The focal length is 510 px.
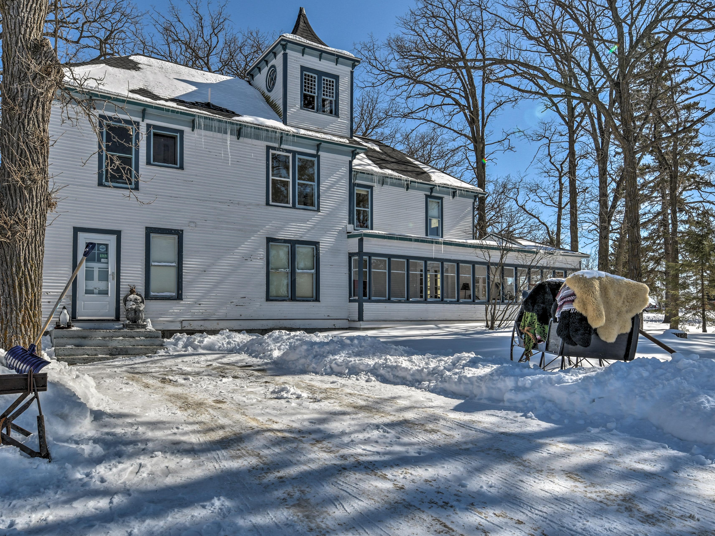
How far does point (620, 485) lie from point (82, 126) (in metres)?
14.0

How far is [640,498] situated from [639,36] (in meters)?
14.7

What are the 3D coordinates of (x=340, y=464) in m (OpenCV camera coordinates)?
(-0.13, 1.46, 3.76)

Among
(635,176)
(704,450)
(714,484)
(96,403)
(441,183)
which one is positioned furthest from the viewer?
(441,183)

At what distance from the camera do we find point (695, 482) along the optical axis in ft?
11.4

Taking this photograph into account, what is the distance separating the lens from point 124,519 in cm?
283

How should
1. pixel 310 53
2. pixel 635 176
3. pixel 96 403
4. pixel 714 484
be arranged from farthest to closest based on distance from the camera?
pixel 310 53 → pixel 635 176 → pixel 96 403 → pixel 714 484

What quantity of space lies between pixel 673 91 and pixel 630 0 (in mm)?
4235

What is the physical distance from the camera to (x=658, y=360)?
576cm

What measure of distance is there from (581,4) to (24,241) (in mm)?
16315

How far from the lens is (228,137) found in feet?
49.6

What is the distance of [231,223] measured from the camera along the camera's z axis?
15.0 meters

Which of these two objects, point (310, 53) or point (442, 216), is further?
point (442, 216)

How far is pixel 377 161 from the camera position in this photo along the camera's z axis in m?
20.4

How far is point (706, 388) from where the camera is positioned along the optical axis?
4.96 m

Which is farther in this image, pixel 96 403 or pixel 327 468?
pixel 96 403

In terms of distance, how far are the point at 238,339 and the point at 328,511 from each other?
9.74 meters

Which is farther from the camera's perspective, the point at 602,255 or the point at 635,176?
the point at 602,255

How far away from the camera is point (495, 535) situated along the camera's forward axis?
2.67 metres

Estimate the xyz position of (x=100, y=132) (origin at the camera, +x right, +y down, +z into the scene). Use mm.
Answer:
(-6663, -3527, 13120)

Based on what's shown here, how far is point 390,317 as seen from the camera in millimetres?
17734

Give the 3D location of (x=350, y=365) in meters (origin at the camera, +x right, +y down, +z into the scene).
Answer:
(-0.11, 1.61, 8.34)

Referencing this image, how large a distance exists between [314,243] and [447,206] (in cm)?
732
